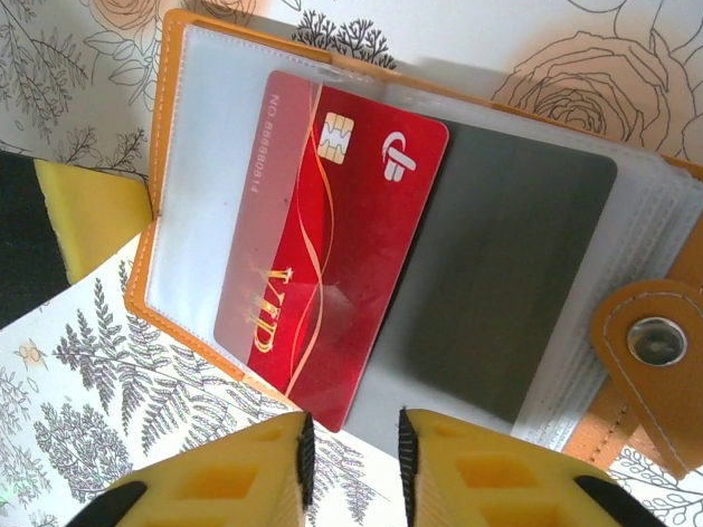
is the camera less than 3 in away from the surface at (342, 276)
True or false?
False
is the camera less than 4.7 in away from the surface at (577, 143)
True or false?
True
is the camera less than 3 in away from the surface at (31, 124)
True or false?
False
is the camera less than 4 in away from the surface at (152, 277)
True or false?
False
